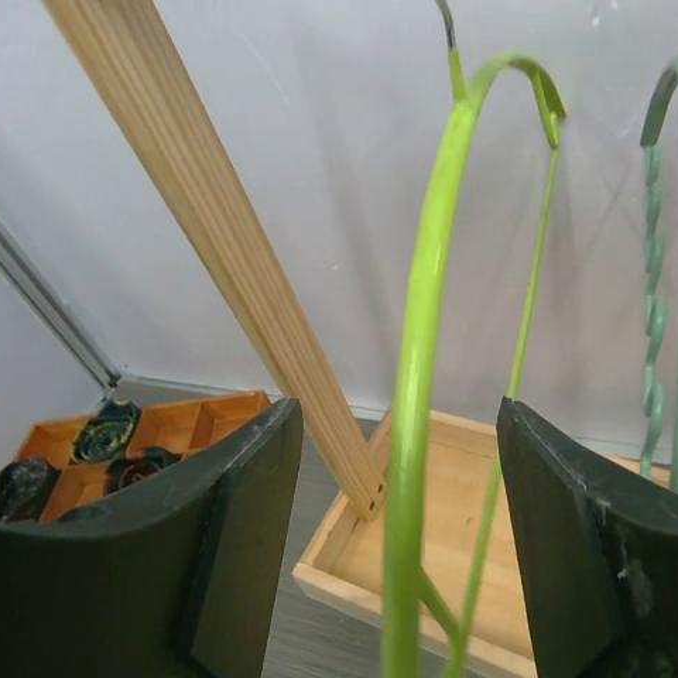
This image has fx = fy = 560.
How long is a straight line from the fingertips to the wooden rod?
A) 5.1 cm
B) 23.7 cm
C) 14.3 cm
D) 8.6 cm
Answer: B) 23.7 cm
